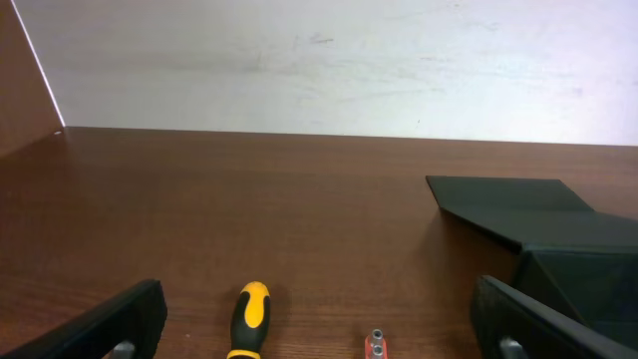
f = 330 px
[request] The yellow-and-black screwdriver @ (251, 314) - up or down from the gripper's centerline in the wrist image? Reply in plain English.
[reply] Shift down.
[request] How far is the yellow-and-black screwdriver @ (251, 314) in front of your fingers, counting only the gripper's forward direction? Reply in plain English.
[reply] 10.7 cm.
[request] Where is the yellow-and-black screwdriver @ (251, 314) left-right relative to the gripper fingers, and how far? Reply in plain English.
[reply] Looks like 5.2 cm to the left.
